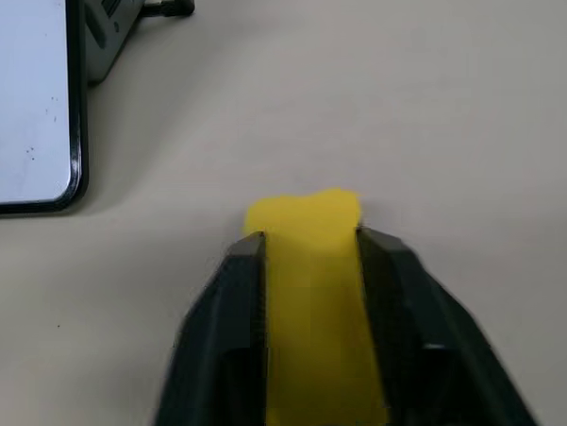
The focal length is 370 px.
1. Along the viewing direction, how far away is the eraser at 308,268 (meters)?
0.098m
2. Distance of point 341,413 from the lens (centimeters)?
7.8cm
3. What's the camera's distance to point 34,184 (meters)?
0.117m
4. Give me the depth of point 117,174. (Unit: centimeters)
13.1cm
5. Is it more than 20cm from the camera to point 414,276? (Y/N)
N
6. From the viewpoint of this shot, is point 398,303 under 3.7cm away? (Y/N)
N
